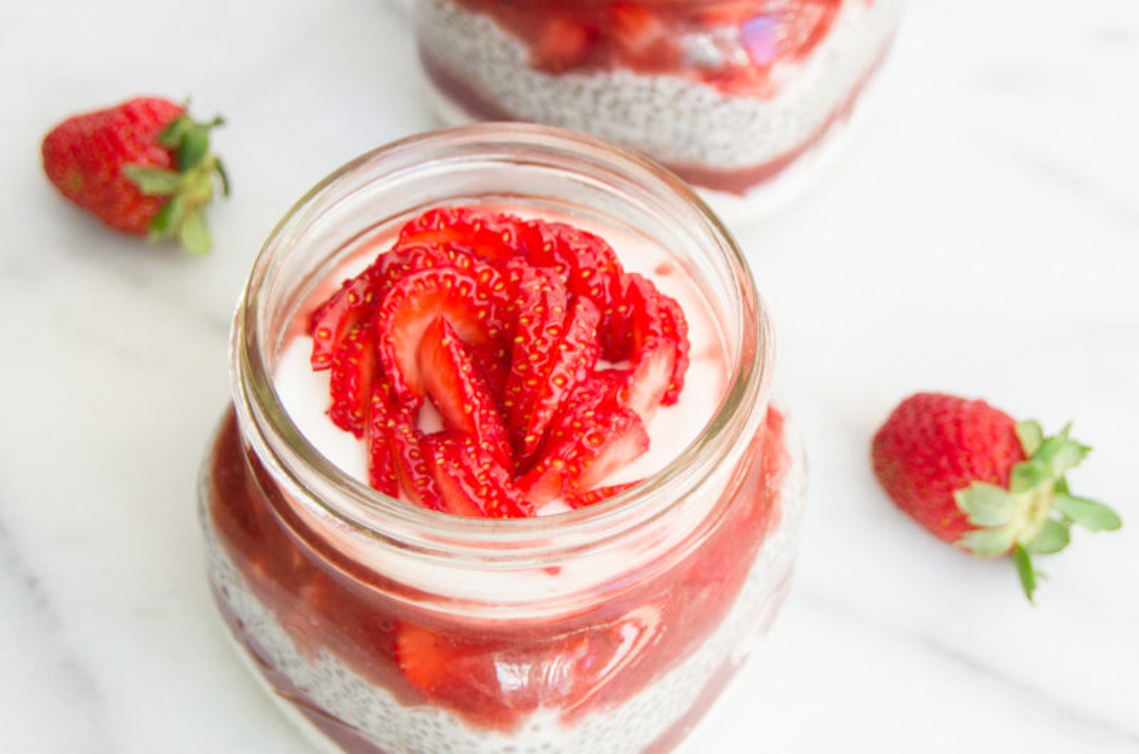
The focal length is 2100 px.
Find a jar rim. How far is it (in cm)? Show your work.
Location: (500, 532)
Edges: (239, 417), (773, 344)
Span in the image = sqrt((773 - 239)^2 + (417 - 344)^2) = 539 px
Real span: about 7.1 cm
Depth = focal length * real span / span in the image = 2100 * 7.1 / 539 = 27.7 cm
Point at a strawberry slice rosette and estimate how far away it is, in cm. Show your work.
Location: (499, 363)
Edges: (311, 357), (686, 369)
Span in the image = sqrt((686 - 311)^2 + (369 - 357)^2) = 375 px
Real span: about 5.3 cm
Depth = focal length * real span / span in the image = 2100 * 5.3 / 375 = 29.7 cm
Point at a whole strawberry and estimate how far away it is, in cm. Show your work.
Location: (983, 478)
Edges: (880, 430), (1111, 529)
Span in the image = sqrt((1111 - 880)^2 + (529 - 430)^2) = 251 px
Real span: about 4.1 cm
Depth = focal length * real span / span in the image = 2100 * 4.1 / 251 = 34.3 cm
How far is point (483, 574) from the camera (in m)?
0.275
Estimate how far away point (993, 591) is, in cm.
35.2
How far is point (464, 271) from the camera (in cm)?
30.3
